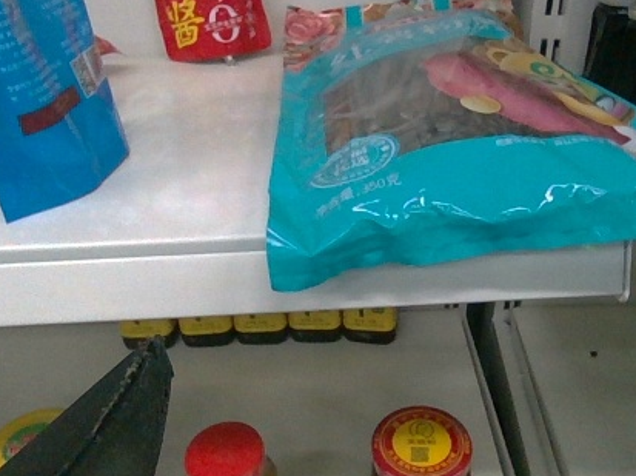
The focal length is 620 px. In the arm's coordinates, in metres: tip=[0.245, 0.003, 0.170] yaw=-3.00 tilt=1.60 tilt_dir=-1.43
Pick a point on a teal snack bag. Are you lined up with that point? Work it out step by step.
Teal snack bag: at (475, 137)
Where the gripper would land, going straight down: below the picture
Error right in the picture: about 0.043 m
Error up in the picture: about 0.188 m
Picture right, in the arm's axes = (cos(yaw), sin(yaw)) = (cos(-3.00), sin(-3.00)) = (-0.990, -0.141)
Picture up, in the arm's axes = (-sin(yaw), cos(yaw)) = (0.141, -0.990)
Move = error right * picture right + error up * picture up = 0.043 * (-0.990, -0.141) + 0.188 * (0.141, -0.990) = (-0.016, -0.192) m
Goal = tip + move = (0.245, 0.003) + (-0.016, -0.192) = (0.229, -0.189) m
Length of the move = sqrt((-0.016)^2 + (-0.192)^2) = 0.193 m
Lined up (within 0.02 m)? 0.193 >= 0.02, so no
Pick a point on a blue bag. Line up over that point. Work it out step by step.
Blue bag: at (6, 14)
Where the gripper would land, going straight down: below the picture
Error right in the picture: about -0.163 m
Error up in the picture: about 0.207 m
Picture right, in the arm's axes = (cos(yaw), sin(yaw)) = (cos(-3.00), sin(-3.00)) = (-0.990, -0.141)
Picture up, in the arm's axes = (-sin(yaw), cos(yaw)) = (0.141, -0.990)
Move = error right * picture right + error up * picture up = -0.163 * (-0.990, -0.141) + 0.207 * (0.141, -0.990) = (0.191, -0.182) m
Goal = tip + move = (0.245, 0.003) + (0.191, -0.182) = (0.436, -0.179) m
Length of the move = sqrt(0.191^2 + (-0.182)^2) = 0.264 m
Lined up before moving (within 0.02 m)? 0.264 >= 0.02, so no
